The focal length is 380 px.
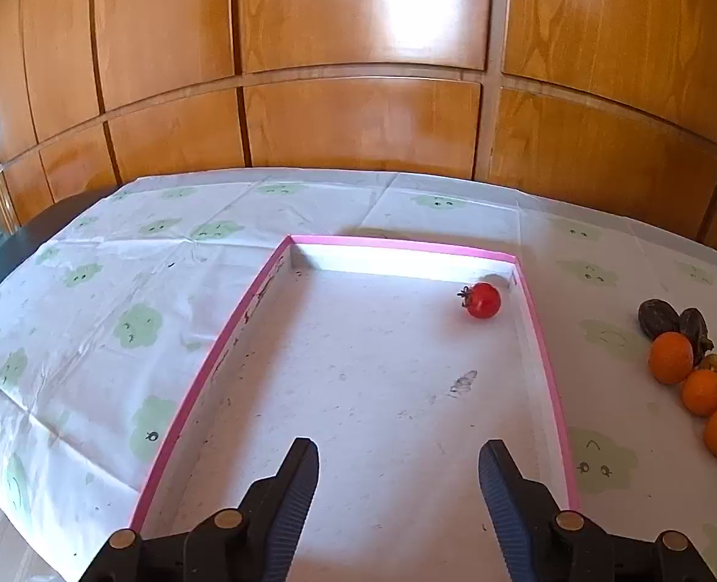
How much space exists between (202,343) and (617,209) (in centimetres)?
55.8

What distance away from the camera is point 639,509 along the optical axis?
0.134 m

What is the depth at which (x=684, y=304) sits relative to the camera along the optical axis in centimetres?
28.2

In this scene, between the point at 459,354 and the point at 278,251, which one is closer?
the point at 459,354

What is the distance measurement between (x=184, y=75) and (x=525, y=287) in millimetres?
642

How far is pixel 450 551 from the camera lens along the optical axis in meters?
0.132

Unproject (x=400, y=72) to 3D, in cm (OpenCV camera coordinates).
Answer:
(4.9, -30.9, 45.9)

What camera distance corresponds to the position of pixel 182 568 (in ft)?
0.187

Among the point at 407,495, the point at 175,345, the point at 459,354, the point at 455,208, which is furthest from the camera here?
the point at 455,208

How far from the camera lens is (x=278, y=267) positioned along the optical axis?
0.286 metres

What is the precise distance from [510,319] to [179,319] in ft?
0.836

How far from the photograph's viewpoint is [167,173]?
0.666 meters

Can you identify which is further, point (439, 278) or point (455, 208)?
point (455, 208)

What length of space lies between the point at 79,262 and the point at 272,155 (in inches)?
13.52

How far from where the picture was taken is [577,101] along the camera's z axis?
1.299 ft

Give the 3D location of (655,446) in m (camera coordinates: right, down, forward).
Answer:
(0.185, 0.091, 0.165)

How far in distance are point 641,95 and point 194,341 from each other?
1.931 ft

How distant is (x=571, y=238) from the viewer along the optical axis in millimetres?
373

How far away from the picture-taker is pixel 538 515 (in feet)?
0.220

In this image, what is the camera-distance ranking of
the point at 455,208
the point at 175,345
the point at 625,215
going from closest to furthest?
the point at 175,345 < the point at 455,208 < the point at 625,215

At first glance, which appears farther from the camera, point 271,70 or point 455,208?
point 271,70

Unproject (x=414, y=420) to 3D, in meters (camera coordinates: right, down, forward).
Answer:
(0.030, 0.069, 0.192)
